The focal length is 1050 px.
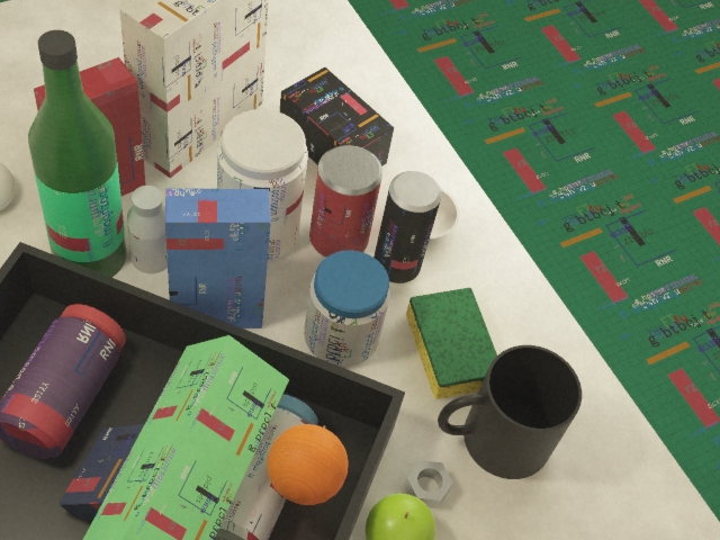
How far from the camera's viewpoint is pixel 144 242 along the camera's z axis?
3.499 ft

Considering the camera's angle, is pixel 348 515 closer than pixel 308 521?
Yes

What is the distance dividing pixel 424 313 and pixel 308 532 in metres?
0.256

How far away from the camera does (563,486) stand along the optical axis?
102.8 cm

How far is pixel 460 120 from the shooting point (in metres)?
2.336

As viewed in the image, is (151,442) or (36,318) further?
(36,318)

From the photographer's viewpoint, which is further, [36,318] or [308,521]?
[36,318]

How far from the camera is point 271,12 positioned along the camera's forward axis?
53.61 inches

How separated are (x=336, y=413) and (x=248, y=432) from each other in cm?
15.6

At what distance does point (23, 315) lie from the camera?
3.487 feet

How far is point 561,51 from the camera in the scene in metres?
2.506

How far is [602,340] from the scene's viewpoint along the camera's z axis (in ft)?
6.710

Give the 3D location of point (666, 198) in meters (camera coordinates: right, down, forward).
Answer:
(0.665, -0.155, 2.277)

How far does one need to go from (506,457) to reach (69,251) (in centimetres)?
47.2

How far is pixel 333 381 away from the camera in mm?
997

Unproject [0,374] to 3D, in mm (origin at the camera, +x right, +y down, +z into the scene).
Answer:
(-347, 100, 1023)

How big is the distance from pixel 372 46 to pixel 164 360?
52.3 cm
